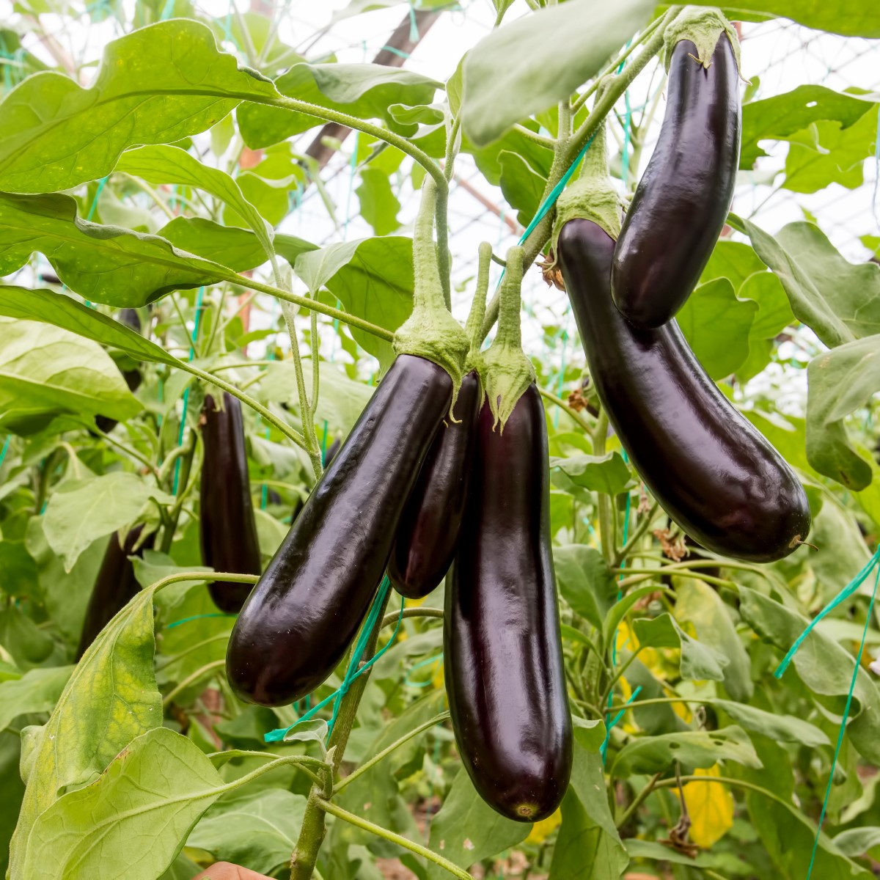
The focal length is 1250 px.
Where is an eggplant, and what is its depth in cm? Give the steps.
Position in the image: (507, 623)
Endpoints: (518, 820), (528, 387)
Size in pixels = sqrt((528 - 518)^2 + (820 - 387)^2) = 433 px
Actual size ≈ 19.9 cm
Distance = focal length * actual size / size in pixels = 1250 * 19.9 / 433 = 57.4 cm
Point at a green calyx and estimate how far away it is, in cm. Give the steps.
Position in the image: (430, 303)
Endpoints: (425, 177), (449, 417)
Size in pixels = sqrt((449 - 425)^2 + (417 - 177)^2) = 241 px
Actual size ≈ 11.9 cm
Distance = focal length * actual size / size in pixels = 1250 * 11.9 / 241 = 61.7 cm
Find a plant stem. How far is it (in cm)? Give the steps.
Position in the image: (389, 751)
Endpoints: (333, 789), (447, 712)
Size in pixels = sqrt((447 - 333)^2 + (789 - 712)^2) = 138 px
Actual size ≈ 7.4 cm
Distance = focal length * actual size / size in pixels = 1250 * 7.4 / 138 = 67.0 cm
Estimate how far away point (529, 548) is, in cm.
59.4
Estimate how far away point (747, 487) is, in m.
0.547
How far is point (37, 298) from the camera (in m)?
0.692
